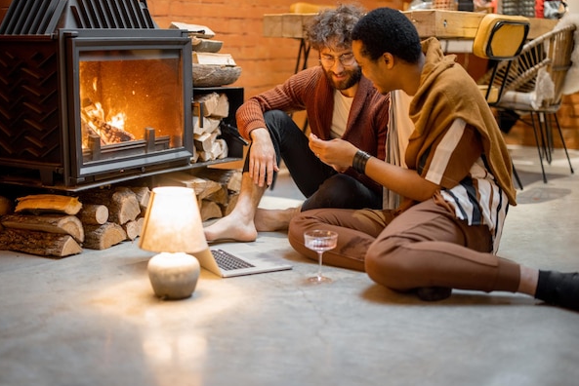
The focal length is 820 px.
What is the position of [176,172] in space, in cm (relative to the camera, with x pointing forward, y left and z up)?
(372, 51, 10)

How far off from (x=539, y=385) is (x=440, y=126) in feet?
2.93

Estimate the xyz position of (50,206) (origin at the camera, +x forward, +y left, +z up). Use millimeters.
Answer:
(3083, 901, -50)

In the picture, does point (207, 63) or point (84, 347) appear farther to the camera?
point (207, 63)

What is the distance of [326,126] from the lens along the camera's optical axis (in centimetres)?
334

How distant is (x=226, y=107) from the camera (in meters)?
3.83

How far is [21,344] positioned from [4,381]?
0.80 ft

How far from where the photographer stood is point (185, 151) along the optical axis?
3552 mm

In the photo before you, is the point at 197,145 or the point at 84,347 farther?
the point at 197,145

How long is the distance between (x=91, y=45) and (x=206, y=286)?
103 centimetres

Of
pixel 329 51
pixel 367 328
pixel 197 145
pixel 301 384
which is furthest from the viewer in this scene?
pixel 197 145

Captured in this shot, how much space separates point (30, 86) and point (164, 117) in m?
0.64

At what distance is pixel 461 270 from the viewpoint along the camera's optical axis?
2415 millimetres

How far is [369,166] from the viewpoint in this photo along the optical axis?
9.01 ft

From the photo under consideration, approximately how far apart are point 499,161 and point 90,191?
1614 millimetres

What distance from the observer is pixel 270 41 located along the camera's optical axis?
501 cm

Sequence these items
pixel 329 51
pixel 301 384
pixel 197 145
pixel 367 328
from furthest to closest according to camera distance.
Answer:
pixel 197 145, pixel 329 51, pixel 367 328, pixel 301 384

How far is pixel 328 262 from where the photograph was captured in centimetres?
296

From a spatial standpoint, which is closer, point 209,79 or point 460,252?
point 460,252

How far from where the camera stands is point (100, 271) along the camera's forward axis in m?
2.89

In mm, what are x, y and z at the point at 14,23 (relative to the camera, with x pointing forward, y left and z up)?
(3182, 1070, 659)

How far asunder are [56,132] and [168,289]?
2.94ft

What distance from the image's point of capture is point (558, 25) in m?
4.87
